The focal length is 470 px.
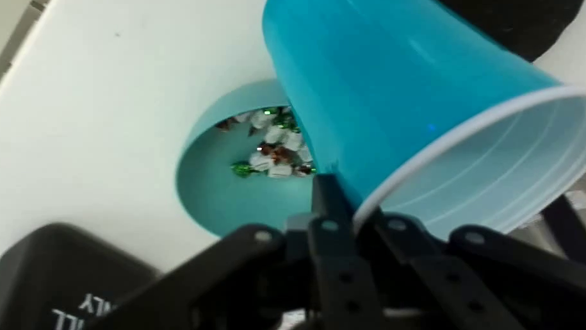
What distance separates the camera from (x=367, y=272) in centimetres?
10.2

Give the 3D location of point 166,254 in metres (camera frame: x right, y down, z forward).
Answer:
(-0.147, 0.103, 0.536)

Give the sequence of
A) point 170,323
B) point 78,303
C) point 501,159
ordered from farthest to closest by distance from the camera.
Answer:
point 78,303, point 501,159, point 170,323

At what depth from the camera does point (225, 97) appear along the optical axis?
0.357 meters

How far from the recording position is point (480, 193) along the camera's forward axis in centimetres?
20.2

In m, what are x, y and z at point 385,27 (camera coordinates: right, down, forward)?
(0.031, -0.046, 0.161)

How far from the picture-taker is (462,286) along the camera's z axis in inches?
3.88

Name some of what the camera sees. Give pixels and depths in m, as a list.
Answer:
- cup [381,62]: 0.153 m

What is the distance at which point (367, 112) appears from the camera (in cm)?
14.8

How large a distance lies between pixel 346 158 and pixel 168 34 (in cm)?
23.5

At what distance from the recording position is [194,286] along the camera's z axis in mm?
100

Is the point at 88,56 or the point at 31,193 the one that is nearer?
the point at 88,56

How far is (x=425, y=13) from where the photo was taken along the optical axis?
16.4 cm

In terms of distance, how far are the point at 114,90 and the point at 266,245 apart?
29.8 centimetres

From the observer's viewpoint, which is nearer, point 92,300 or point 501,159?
point 501,159

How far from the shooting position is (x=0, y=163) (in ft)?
1.355

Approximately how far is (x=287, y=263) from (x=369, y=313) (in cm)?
3.6

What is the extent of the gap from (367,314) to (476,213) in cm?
13.0
